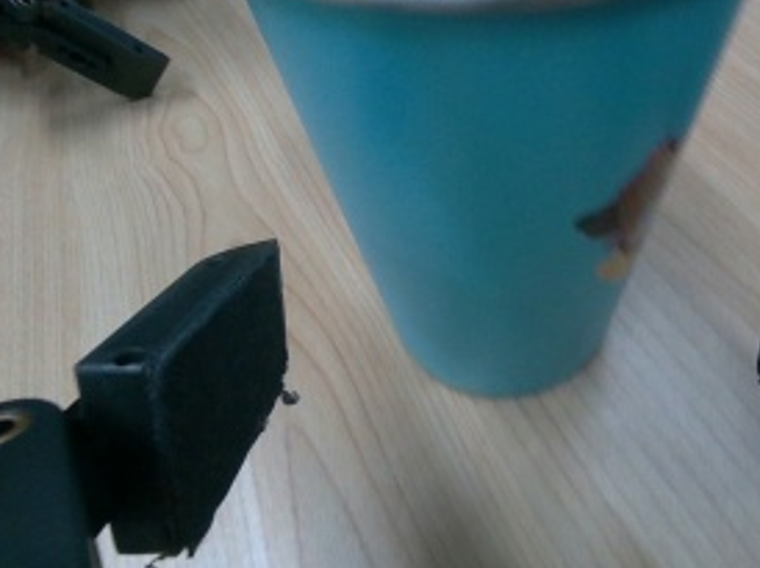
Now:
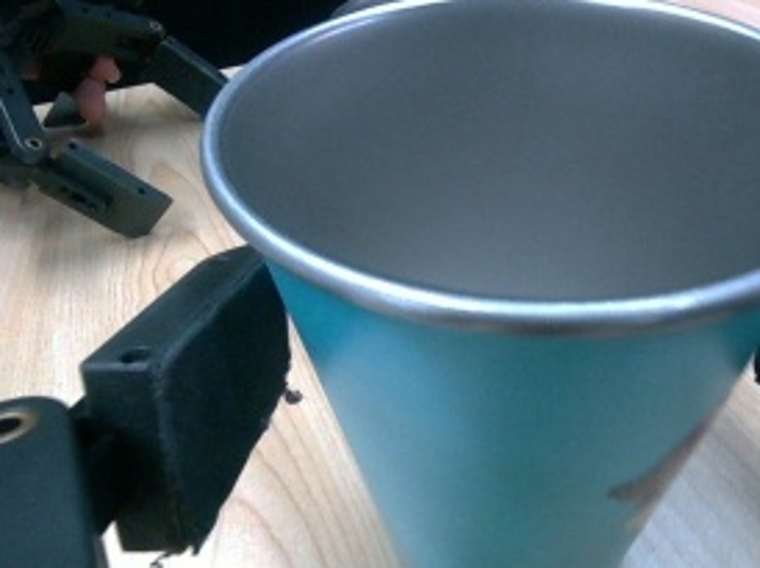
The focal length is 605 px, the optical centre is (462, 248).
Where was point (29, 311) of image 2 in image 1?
[47, 169]
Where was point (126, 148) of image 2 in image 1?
[117, 17]
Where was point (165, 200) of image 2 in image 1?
[162, 59]
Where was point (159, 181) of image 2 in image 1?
[154, 43]
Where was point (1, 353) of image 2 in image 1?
[28, 205]
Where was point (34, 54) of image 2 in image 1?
out of view
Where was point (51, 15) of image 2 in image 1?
out of view
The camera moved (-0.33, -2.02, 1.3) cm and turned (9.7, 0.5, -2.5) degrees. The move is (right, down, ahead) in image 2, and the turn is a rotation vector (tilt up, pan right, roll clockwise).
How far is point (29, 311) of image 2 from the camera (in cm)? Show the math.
Match in image 1: (47, 169)
Lens distortion: small
With the camera's turn undone = (47, 169) rotated by (-9.7, -0.5, 2.5) degrees = (45, 254)
Shift in y = 254 - 311 = -57 px
Pixels from centre = 254 - 248 = 6 px
Depth = (focal length * move down - pixels from centre * move ahead) / shift = (605 * (-2.02) - 6 * 1.3) / (-57) = (-1222.1 - 7.8) / (-57) = -1229.9 / (-57) = 21.6 cm
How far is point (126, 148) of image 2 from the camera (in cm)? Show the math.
Match in image 1: (117, 17)
Lens distortion: small
With the camera's turn undone = (117, 17) rotated by (-9.7, -0.5, 2.5) degrees = (135, 113)
Shift in y = 113 - 148 = -35 px
Pixels from centre = 113 - 248 = -135 px
Depth = (focal length * move down - pixels from centre * move ahead) / shift = (605 * (-2.02) - (-135) * 1.3) / (-35) = (-1222.1 - (-175.5)) / (-35) = -1046.6 / (-35) = 29.9 cm
